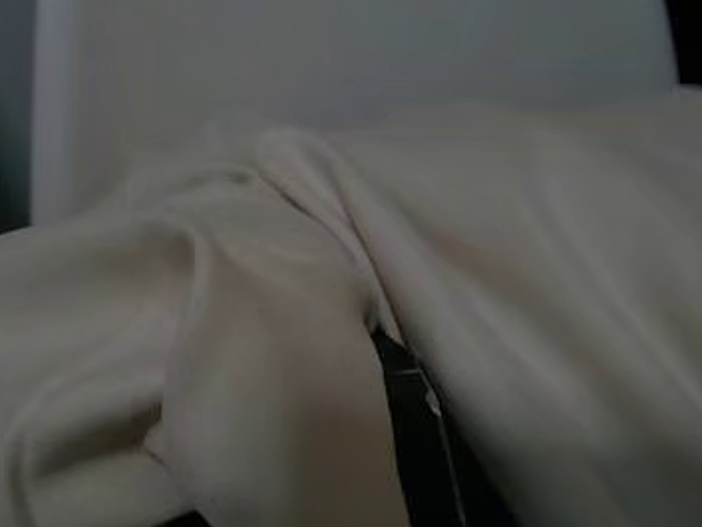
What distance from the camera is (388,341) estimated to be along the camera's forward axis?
9.1cm

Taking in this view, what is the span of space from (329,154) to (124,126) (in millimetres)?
230

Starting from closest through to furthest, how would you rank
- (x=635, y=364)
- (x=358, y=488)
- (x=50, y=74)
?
(x=358, y=488) → (x=635, y=364) → (x=50, y=74)

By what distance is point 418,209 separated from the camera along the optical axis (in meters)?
0.108

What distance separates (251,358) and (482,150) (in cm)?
5.8

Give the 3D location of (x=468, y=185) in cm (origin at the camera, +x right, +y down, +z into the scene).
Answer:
(1.5, -1.0, 11.0)

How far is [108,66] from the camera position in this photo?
309 millimetres

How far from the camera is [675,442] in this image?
0.086 meters

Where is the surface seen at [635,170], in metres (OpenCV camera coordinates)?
(0.036, -0.012, 0.109)

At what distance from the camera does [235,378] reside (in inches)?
2.64

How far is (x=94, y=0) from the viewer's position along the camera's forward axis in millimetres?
302

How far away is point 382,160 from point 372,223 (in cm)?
1.7

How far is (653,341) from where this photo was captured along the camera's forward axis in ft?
0.307

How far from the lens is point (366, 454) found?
0.228 ft

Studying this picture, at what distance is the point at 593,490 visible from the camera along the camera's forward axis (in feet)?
0.266

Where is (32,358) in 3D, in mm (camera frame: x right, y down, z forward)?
(-34, 10, 85)

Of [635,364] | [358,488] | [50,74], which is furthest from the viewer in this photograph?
[50,74]

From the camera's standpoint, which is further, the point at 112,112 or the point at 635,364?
the point at 112,112

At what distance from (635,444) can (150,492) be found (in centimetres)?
4.9

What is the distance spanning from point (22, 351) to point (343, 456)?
0.132 feet

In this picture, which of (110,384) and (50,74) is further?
(50,74)
